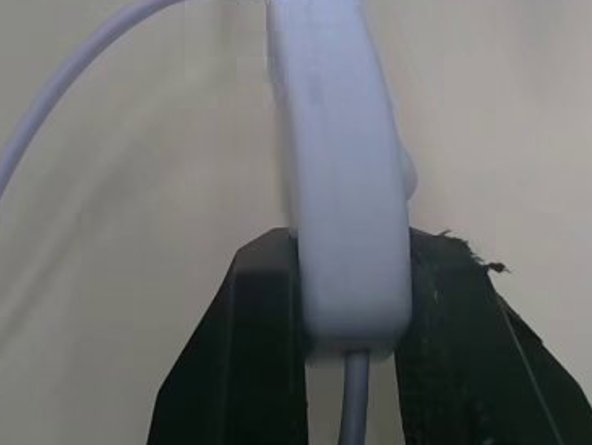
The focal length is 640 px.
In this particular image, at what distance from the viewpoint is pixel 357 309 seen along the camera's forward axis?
0.240 feet

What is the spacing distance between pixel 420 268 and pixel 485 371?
15 mm

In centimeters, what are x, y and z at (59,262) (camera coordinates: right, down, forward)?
(-5.9, 1.0, 16.0)

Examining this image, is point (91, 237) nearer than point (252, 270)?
No

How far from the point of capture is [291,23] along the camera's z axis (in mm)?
87

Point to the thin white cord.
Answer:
(12, 153)

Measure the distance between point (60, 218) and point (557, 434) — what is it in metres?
0.134

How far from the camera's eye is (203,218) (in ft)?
0.502

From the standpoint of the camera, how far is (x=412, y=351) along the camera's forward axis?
7.4cm

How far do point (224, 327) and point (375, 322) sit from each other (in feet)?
0.056

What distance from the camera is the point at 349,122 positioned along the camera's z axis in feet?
0.260

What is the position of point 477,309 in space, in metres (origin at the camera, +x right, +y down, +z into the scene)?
(0.020, 0.009, 0.070)

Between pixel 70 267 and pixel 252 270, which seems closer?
pixel 252 270

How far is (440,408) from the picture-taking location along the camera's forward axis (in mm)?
68

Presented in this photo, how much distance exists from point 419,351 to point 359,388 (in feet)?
0.041

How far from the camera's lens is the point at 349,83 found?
0.082 m

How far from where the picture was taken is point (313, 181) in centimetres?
7.7

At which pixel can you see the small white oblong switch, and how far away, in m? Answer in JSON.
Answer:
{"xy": [333, 171], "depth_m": 0.077}
